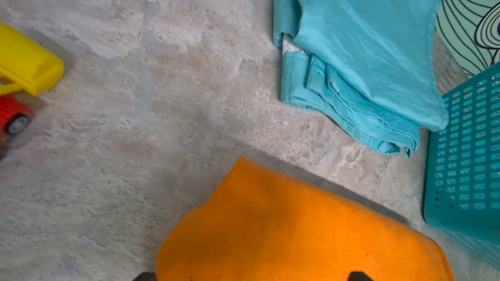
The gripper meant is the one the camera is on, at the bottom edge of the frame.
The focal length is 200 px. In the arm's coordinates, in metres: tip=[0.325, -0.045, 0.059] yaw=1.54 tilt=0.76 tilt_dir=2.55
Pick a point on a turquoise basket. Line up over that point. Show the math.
Turquoise basket: pixel (482, 160)
Where the gripper would land: (230, 261)
Error right in the image ≈ 0.288 m
Error up in the image ≈ 0.076 m
Image right, in the arm's axes = (cos(yaw), sin(yaw)) = (cos(1.54), sin(1.54)) = (0.031, 1.000)
Image up, in the arm's axes = (-sin(yaw), cos(yaw)) = (-1.000, 0.031)
Move = error right × image right + error up × image up = 0.288 × (0.031, 1.000) + 0.076 × (-1.000, 0.031) = (-0.067, 0.290) m
New position = tip + move = (0.325, -0.045) + (-0.067, 0.290) = (0.258, 0.245) m
Length of the move = √((-0.067)² + 0.290²) = 0.298 m
Lined up before moving (within 0.02 m)? 0.298 ≥ 0.02, so no
